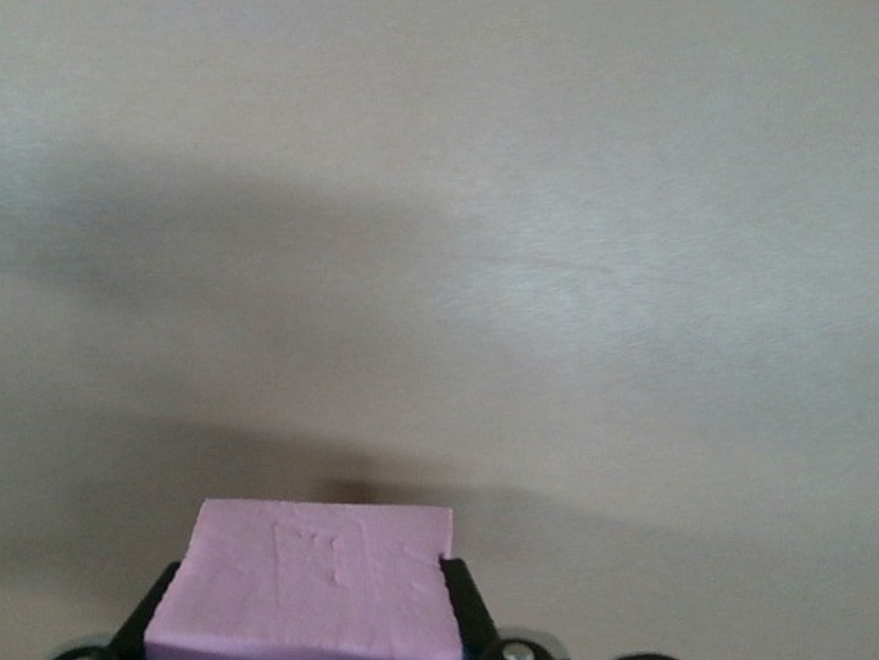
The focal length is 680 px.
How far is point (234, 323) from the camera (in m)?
0.206
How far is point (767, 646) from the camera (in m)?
0.215
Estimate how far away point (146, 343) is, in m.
0.208
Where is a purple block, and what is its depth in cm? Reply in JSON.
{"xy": [300, 638], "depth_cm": 11.9}
